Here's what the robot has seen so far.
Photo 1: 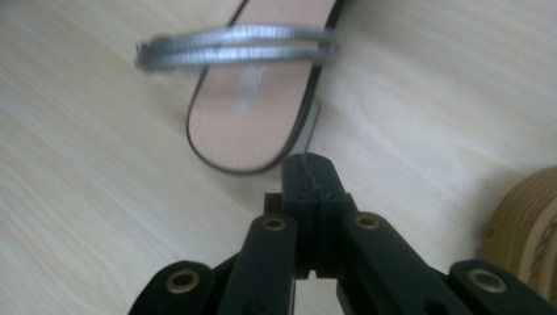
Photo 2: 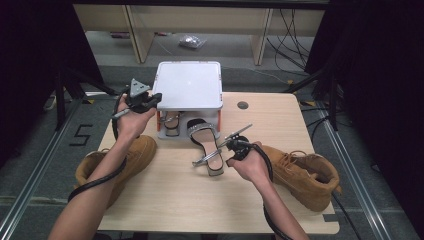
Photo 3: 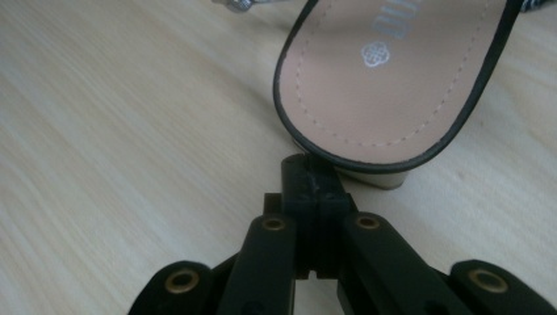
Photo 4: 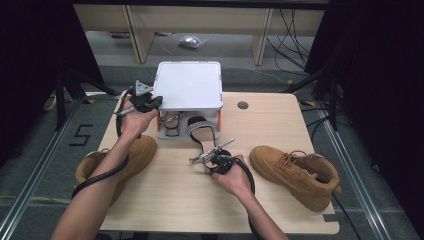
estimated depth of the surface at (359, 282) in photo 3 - 6.5 centimetres.
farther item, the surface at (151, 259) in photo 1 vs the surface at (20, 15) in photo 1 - The surface at (20, 15) in photo 1.
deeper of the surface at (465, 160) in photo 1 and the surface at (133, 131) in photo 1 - The surface at (133, 131) in photo 1.
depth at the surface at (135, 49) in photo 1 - 19.9 centimetres.
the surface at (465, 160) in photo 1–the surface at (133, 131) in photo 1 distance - 20.7 centimetres.
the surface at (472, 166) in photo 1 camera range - 16.0 centimetres.
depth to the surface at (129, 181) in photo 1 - 18.7 centimetres.
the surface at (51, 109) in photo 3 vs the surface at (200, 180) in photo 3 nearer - The surface at (200, 180) in photo 3.
